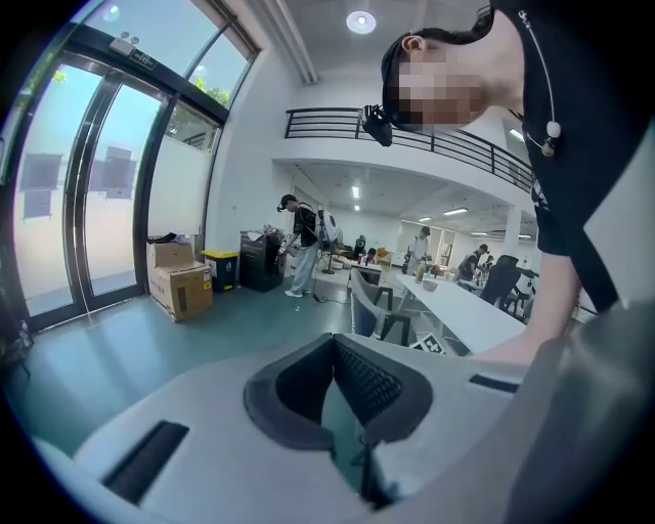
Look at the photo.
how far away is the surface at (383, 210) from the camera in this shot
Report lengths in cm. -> 509.6 centimetres
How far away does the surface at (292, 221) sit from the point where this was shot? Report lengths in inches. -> 163.1 inches
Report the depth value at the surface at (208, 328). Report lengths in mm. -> 1138 millimetres
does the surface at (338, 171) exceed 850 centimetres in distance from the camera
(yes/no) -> no
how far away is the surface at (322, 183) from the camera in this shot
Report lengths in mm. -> 4591 millimetres
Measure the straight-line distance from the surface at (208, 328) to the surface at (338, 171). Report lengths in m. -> 3.890 metres
